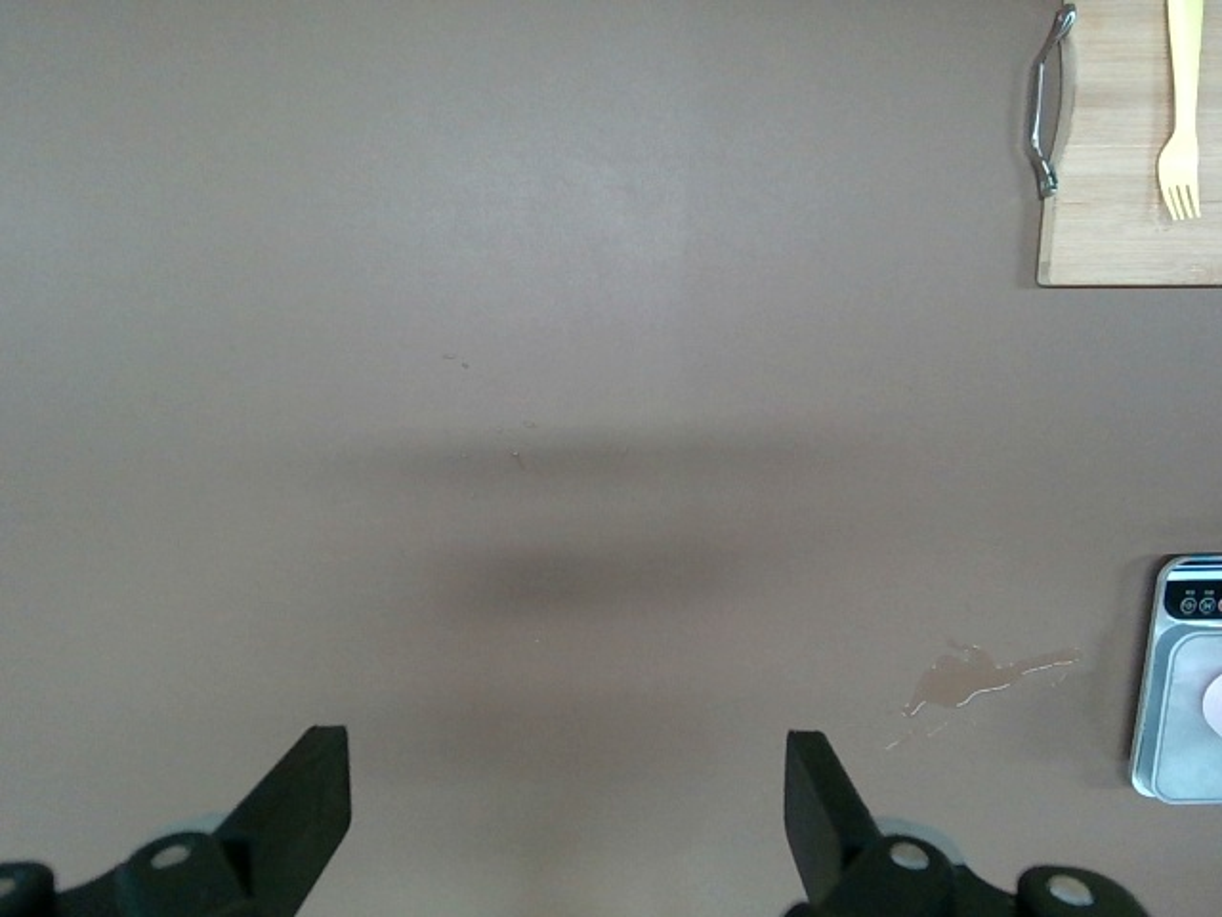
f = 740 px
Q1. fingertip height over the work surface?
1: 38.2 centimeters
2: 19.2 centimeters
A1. 1

